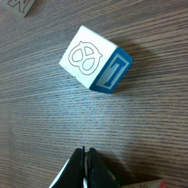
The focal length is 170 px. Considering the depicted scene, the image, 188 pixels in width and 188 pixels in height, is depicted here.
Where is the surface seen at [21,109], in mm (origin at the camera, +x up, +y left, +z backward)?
(-16, 75, -171)

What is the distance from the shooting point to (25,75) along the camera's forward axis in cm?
17.3

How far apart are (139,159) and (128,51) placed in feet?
0.241

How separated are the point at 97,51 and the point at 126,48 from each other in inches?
1.33

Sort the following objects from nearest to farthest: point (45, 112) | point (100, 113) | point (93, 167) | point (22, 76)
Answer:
point (93, 167) < point (100, 113) < point (45, 112) < point (22, 76)

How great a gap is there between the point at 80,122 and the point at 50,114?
0.107 ft

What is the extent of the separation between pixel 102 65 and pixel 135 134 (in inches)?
2.03

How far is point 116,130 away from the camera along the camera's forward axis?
0.393 feet

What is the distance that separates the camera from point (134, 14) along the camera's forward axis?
0.121 meters

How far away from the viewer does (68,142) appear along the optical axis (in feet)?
0.454

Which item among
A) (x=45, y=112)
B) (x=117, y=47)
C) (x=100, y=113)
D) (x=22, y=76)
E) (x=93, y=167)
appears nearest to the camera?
(x=93, y=167)

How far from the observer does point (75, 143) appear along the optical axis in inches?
5.33

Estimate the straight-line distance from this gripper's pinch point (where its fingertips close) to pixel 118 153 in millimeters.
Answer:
32

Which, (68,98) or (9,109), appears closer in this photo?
(68,98)

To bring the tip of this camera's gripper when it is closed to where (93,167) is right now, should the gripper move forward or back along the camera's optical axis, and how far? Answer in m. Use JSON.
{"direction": "back", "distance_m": 0.025}

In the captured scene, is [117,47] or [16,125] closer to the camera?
[117,47]

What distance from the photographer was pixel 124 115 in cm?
11.8

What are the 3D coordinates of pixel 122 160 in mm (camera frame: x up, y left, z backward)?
(-45, -19, -116)

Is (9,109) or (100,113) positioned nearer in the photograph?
(100,113)

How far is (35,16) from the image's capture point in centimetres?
17.4

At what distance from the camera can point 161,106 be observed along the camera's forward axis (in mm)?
107

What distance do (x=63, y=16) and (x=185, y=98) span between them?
12.2 cm

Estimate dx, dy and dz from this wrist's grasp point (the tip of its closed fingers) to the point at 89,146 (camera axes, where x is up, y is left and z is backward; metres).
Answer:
(-0.005, -0.001, -0.034)

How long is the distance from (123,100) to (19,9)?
14.6cm

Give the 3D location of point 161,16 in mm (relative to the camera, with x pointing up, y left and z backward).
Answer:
(50, -44, -112)

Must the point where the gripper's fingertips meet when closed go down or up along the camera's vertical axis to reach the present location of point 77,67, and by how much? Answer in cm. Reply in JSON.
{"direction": "up", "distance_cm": 5.1}

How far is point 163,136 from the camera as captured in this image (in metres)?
0.105
